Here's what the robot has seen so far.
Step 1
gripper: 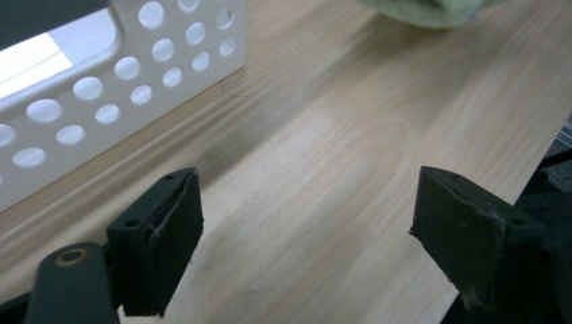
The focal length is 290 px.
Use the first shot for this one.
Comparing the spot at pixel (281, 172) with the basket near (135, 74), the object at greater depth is the spot at pixel (281, 172).
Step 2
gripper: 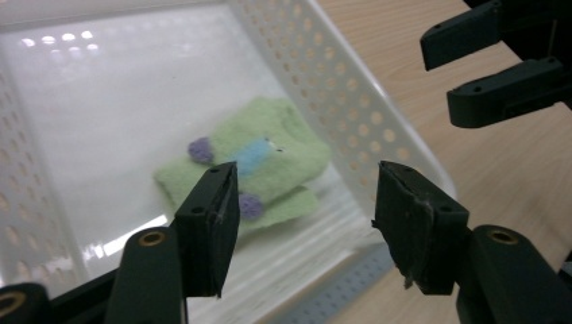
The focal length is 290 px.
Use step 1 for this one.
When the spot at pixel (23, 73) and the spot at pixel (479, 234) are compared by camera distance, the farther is the spot at pixel (23, 73).
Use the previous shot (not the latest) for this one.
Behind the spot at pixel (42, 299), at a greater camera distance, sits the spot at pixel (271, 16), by 0.13 m.
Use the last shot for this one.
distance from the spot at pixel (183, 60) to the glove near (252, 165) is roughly 0.14 m
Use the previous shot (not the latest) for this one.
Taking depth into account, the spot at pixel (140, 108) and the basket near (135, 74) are 0.02 m apart.
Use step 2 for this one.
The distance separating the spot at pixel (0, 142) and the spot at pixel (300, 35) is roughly 0.20 m.
